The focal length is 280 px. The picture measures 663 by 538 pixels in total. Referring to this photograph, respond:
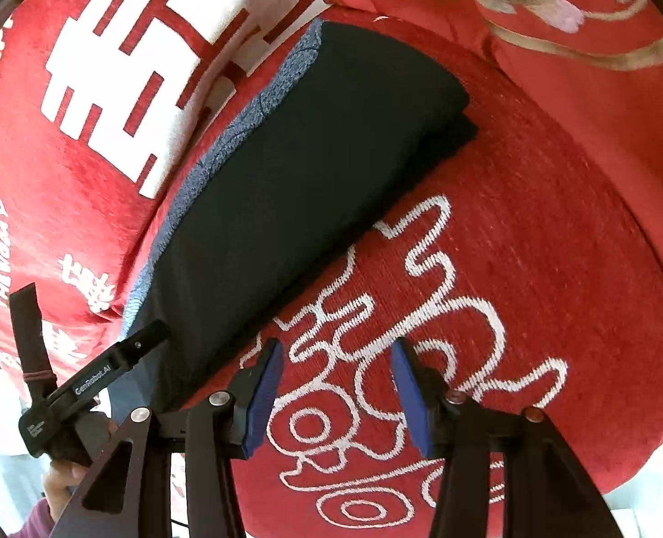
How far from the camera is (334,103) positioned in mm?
136

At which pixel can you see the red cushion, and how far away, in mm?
(547,237), 87 mm

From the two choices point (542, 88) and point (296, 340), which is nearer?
point (542, 88)

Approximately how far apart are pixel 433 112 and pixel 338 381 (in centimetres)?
14.2

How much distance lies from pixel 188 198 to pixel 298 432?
19.8 centimetres

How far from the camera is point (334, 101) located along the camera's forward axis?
5.36 inches

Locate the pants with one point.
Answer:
(298, 183)

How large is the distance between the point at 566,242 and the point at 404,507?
0.531 ft

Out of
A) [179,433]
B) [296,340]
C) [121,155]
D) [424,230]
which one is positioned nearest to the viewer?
[179,433]

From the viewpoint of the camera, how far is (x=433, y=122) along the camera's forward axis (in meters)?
0.109

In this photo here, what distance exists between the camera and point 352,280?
5.46 inches

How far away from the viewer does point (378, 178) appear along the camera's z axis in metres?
0.126

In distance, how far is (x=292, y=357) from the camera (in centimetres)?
15.8

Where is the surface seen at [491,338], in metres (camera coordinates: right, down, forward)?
(0.066, 0.029, 0.100)

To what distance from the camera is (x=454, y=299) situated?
0.362 feet

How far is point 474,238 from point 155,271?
0.277 m

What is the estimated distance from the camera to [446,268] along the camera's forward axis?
0.371 feet

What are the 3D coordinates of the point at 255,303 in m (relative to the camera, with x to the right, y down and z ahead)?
(-0.047, 0.021, 0.167)

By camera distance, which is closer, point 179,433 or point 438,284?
point 179,433
